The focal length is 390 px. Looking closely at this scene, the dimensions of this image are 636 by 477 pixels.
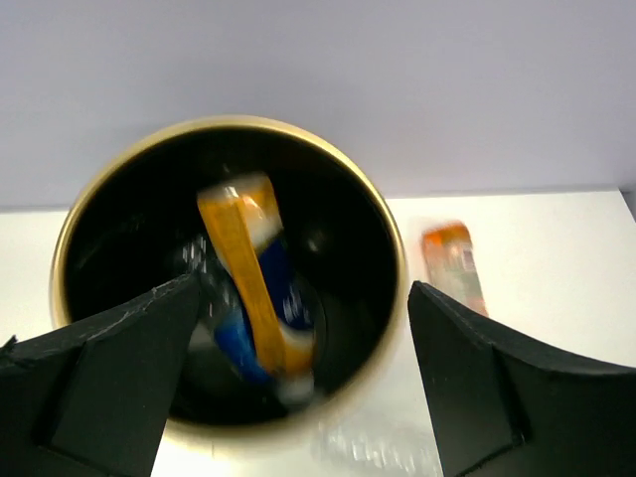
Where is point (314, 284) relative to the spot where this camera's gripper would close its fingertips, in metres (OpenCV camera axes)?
(0.002, 0.034, 0.314)

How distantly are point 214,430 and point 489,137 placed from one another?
46.5cm

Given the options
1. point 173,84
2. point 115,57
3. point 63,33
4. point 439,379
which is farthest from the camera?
point 173,84

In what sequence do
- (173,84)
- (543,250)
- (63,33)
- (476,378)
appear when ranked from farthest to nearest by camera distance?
1. (543,250)
2. (173,84)
3. (63,33)
4. (476,378)

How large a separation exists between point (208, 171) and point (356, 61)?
171mm

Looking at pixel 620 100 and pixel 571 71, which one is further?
pixel 620 100

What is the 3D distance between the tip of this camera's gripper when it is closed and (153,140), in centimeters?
17.3

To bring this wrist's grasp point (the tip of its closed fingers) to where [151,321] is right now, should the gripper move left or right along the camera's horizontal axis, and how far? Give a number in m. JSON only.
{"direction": "left", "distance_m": 0.041}

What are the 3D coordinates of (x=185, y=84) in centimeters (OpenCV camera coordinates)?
(-12.1, -14.4, 35.5)

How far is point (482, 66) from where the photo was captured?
1.262ft

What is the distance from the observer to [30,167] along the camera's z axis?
42.6cm

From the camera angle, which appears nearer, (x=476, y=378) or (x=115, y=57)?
(x=476, y=378)

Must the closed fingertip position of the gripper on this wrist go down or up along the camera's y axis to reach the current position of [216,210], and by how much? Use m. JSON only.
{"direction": "up", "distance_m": 0.041}

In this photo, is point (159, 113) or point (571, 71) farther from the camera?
point (571, 71)

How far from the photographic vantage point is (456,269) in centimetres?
50.4

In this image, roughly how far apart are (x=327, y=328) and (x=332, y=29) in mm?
314

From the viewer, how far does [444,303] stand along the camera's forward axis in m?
0.116

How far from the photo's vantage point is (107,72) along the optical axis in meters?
0.330

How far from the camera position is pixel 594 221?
65.5 cm

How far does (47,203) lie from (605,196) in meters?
0.875

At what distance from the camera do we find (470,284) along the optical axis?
498 millimetres

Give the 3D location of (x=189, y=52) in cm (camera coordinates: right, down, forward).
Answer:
(-10.8, -15.9, 32.4)

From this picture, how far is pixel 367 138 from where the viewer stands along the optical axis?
466 mm

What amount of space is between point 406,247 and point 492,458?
502mm

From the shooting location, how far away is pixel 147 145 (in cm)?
25.8

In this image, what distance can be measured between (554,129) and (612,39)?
13.8 cm

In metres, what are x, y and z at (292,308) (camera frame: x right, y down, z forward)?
(-0.023, 0.060, 0.355)
